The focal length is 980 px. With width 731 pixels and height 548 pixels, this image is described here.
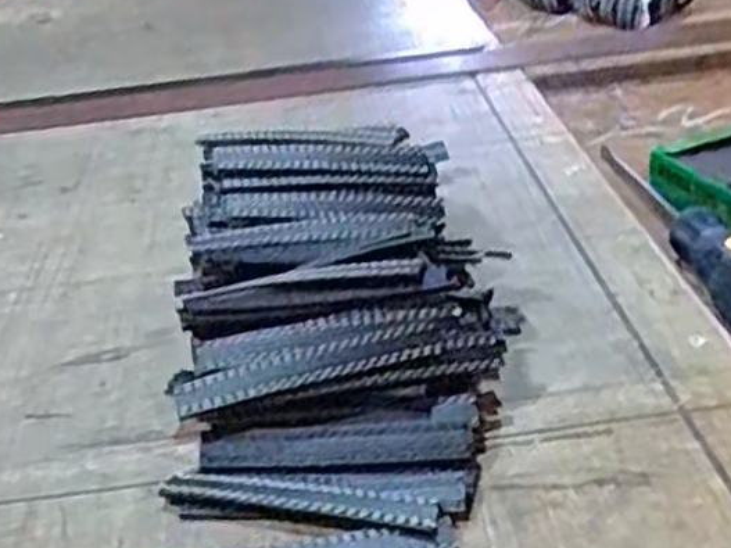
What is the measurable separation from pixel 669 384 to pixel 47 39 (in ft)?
2.582

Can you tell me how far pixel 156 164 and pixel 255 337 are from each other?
0.942 ft

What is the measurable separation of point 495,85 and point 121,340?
0.336m

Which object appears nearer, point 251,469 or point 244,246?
point 251,469

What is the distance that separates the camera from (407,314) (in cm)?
34.6

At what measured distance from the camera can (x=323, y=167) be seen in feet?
1.391

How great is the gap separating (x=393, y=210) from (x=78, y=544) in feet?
0.596

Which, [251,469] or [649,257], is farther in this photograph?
[649,257]

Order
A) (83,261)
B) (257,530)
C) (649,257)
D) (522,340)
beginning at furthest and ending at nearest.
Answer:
1. (83,261)
2. (649,257)
3. (522,340)
4. (257,530)

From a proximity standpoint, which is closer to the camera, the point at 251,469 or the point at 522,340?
the point at 251,469

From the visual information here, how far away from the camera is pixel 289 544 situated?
0.995 ft

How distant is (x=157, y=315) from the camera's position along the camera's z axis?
440mm

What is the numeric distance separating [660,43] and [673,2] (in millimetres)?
100

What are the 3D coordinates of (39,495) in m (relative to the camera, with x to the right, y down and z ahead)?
(-0.114, 0.077, 0.340)

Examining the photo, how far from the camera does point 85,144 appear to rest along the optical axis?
2.117ft

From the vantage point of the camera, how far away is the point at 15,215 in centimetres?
55.7

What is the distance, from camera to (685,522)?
298 mm

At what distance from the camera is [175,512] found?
323mm

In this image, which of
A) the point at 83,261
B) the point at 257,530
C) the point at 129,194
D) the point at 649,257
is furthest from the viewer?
the point at 129,194

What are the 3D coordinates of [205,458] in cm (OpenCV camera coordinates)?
(-5.5, 6.3, 33.6)

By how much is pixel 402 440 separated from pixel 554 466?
1.99 inches

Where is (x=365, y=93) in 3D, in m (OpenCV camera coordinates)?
(0.000, -0.121, 0.663)

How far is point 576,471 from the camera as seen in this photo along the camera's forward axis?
0.324 m
